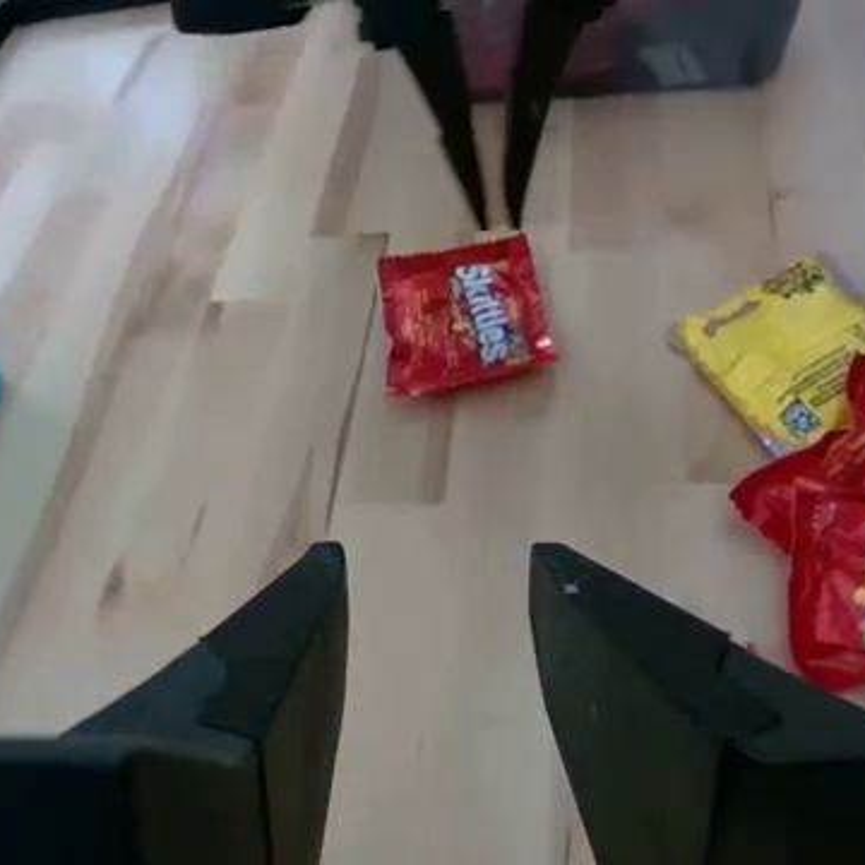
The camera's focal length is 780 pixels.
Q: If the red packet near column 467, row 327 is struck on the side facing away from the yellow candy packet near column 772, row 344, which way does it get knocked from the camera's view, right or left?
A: Right
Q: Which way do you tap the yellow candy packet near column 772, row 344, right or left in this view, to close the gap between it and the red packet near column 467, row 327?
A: Left
